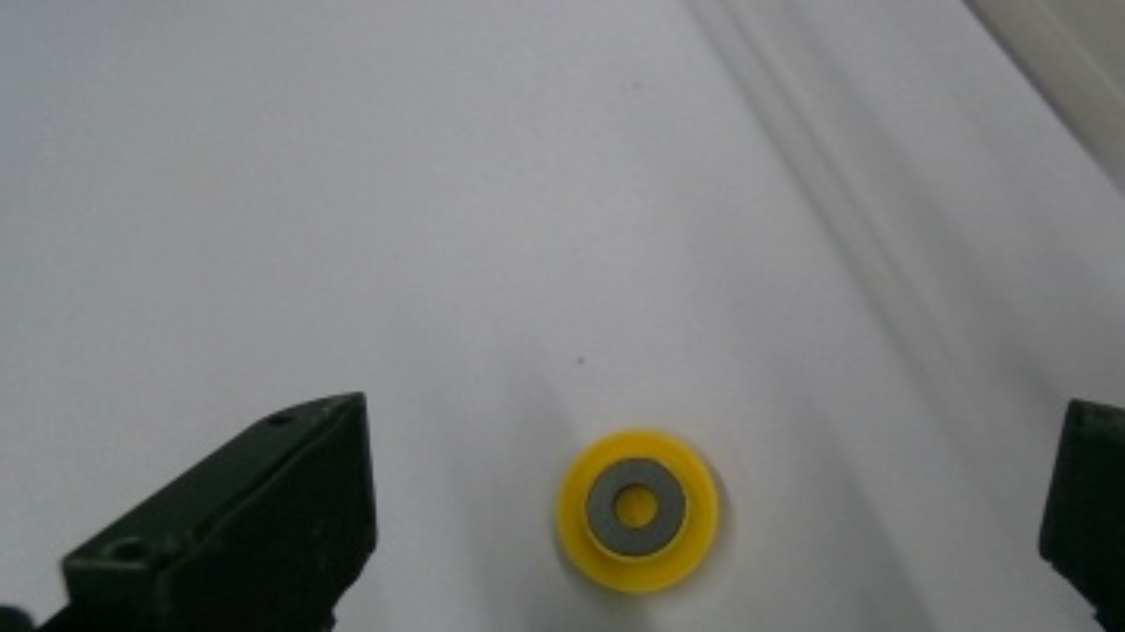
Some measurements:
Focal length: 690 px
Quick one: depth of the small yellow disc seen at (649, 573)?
13 centimetres

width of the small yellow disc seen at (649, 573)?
3 centimetres

